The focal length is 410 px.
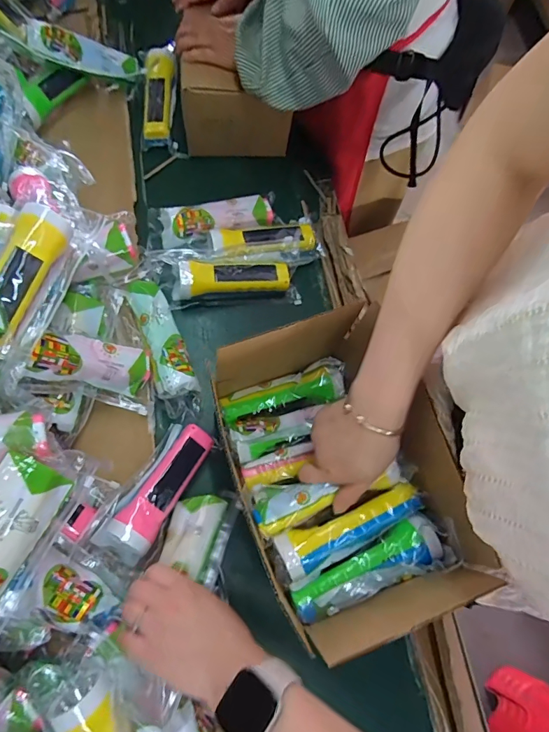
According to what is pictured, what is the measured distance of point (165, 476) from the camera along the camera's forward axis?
1.521 feet

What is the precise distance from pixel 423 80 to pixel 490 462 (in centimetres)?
55.4

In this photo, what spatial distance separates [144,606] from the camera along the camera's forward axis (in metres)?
0.347

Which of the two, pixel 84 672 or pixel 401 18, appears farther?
pixel 401 18

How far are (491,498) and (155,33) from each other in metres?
0.992

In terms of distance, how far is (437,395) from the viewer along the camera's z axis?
0.383 metres

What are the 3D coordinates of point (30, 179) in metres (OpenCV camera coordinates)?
(-0.311, -0.235, 0.512)

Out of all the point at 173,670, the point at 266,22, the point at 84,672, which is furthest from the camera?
the point at 266,22

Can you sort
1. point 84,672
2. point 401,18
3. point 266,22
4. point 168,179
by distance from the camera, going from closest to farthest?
point 84,672, point 401,18, point 266,22, point 168,179

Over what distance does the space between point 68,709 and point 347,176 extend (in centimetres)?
79.1

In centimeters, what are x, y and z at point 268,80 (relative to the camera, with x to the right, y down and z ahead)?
(-1.2, -38.1, 58.5)

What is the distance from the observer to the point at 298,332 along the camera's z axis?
0.416 metres

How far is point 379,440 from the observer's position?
38.8 cm

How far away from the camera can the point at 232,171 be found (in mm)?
722

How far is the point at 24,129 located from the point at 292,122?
389 millimetres

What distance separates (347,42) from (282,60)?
0.368 feet

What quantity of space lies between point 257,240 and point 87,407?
0.337m

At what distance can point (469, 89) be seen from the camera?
0.674 meters

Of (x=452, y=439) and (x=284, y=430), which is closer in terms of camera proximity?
(x=452, y=439)

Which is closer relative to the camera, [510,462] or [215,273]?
[510,462]

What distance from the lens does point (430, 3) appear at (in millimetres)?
608

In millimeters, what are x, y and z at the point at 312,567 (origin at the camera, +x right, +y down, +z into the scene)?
(37, 203, 401)

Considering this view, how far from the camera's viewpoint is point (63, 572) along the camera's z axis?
375 millimetres
